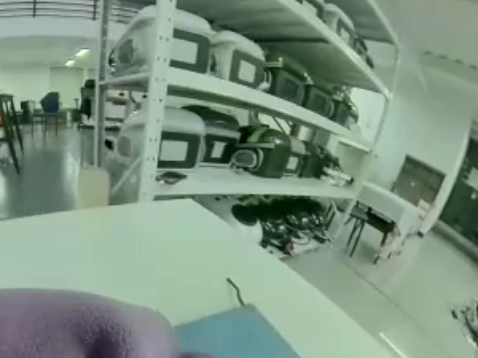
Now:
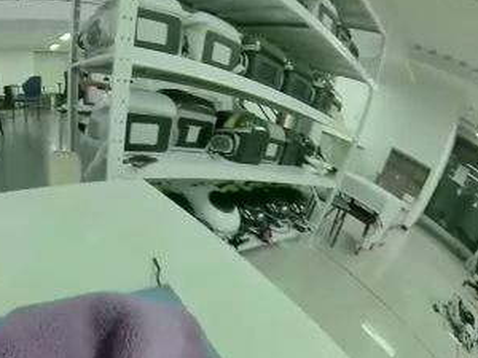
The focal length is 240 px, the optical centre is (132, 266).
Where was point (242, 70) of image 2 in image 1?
[267, 87]
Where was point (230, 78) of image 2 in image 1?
[254, 95]
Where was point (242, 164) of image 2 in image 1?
[265, 178]
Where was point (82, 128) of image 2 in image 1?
[109, 144]
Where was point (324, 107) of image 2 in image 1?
[342, 119]
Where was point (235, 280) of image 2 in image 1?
[301, 299]
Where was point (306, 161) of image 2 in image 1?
[325, 173]
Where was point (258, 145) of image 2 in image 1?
[280, 159]
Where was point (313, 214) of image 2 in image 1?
[331, 224]
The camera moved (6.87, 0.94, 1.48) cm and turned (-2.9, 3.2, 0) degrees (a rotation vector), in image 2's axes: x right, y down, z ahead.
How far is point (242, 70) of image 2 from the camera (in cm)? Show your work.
In image 1: (267, 87)
Lens distortion: too large to triangulate
Depth ≈ 82.1 cm
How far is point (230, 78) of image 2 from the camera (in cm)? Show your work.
In image 1: (254, 95)
Lens distortion: too large to triangulate
Depth ≈ 71.0 cm
